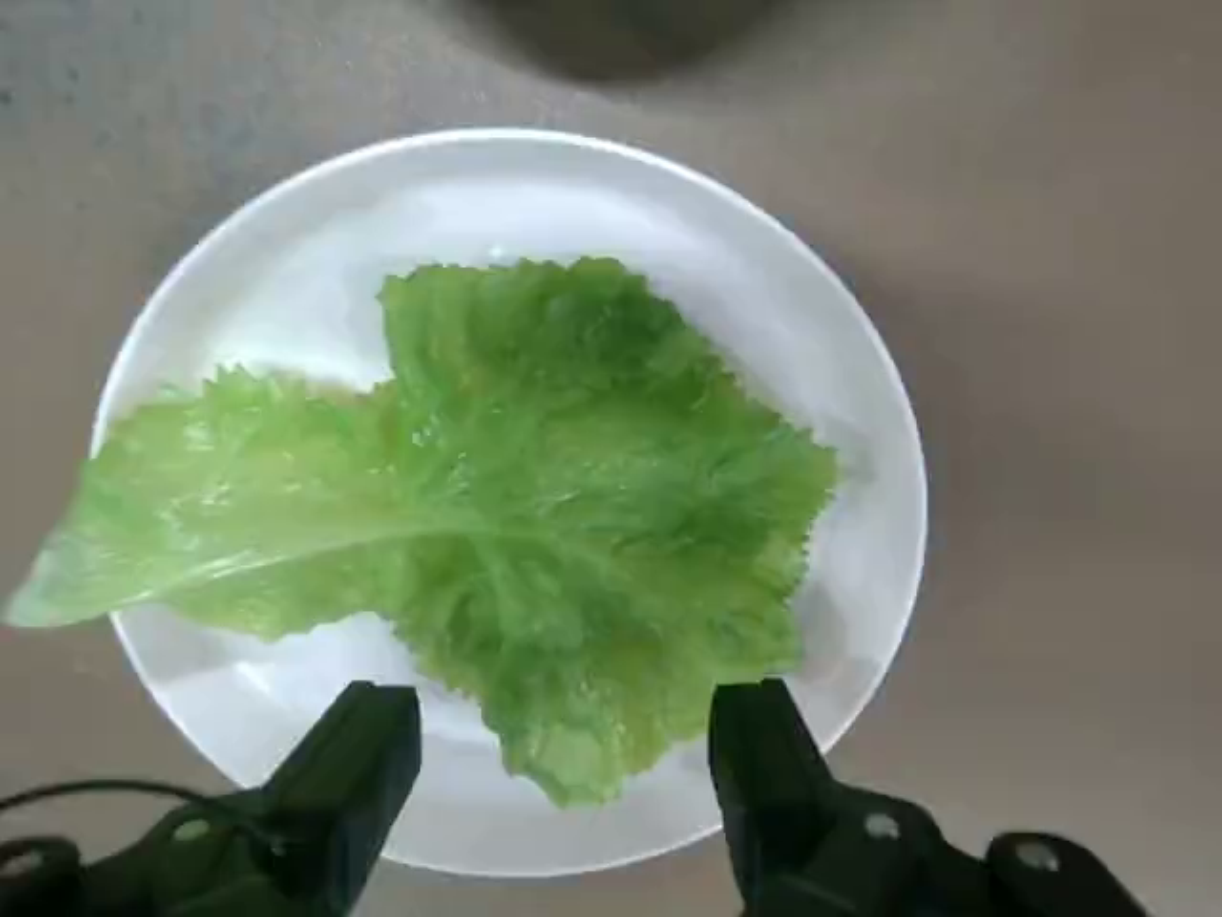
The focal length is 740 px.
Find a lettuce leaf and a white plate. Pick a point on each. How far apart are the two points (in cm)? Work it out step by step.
Lettuce leaf: pixel (566, 507), depth ≈ 16.3 cm
White plate: pixel (273, 291), depth ≈ 15.1 cm
Offset in the image plane ≈ 7.4 cm
Depth offset = 16.3 - 15.1 = 1.2 cm
Total distance = sqrt(offset in the image plane^2 + depth offset^2) = sqrt(7.4^2 + 1.2^2) = 7.5 cm
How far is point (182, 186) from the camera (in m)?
0.15
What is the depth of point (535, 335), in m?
0.16
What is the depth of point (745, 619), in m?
0.18
